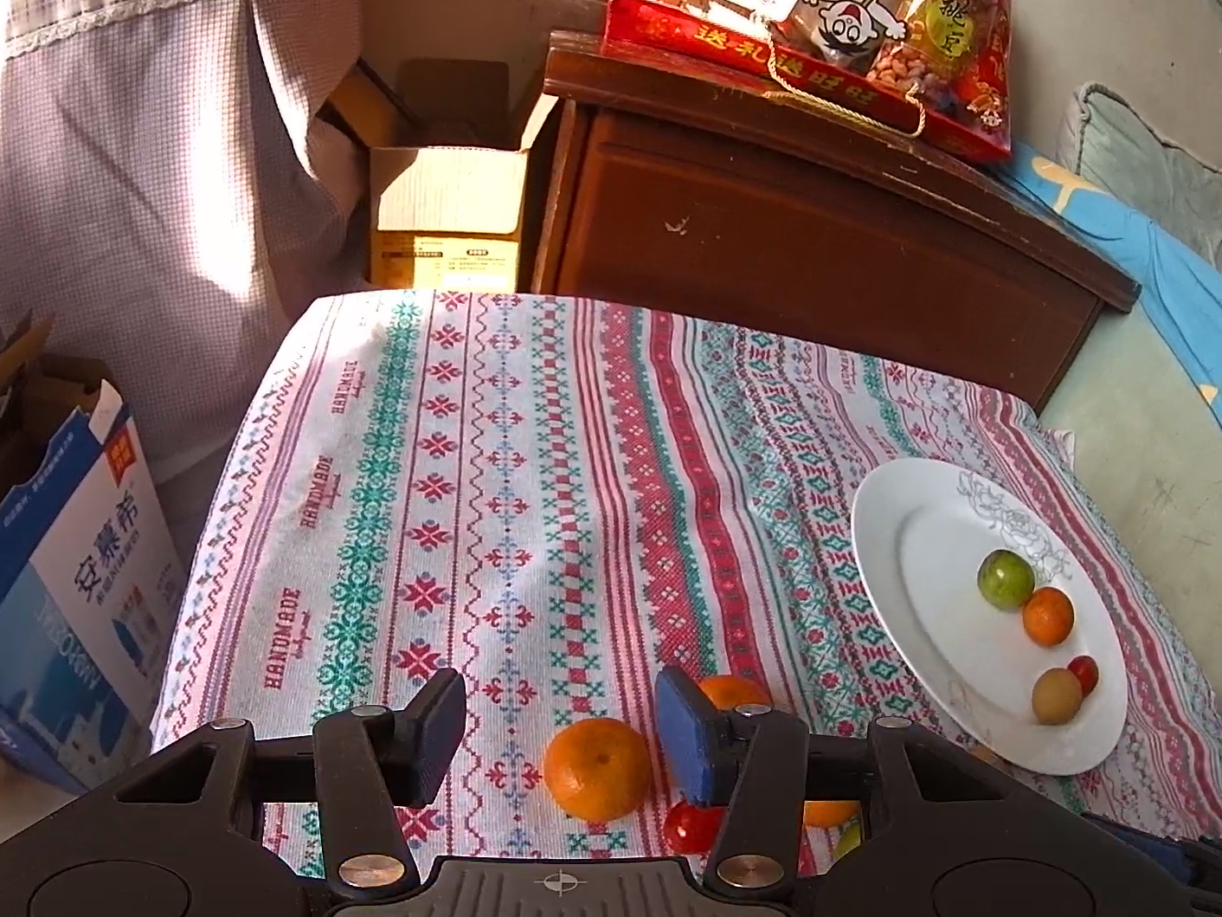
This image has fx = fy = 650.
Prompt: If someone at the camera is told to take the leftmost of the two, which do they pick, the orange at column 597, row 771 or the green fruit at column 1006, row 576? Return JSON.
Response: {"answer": "the orange"}

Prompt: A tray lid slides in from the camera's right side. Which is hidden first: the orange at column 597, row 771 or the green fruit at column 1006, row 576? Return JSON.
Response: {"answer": "the green fruit"}

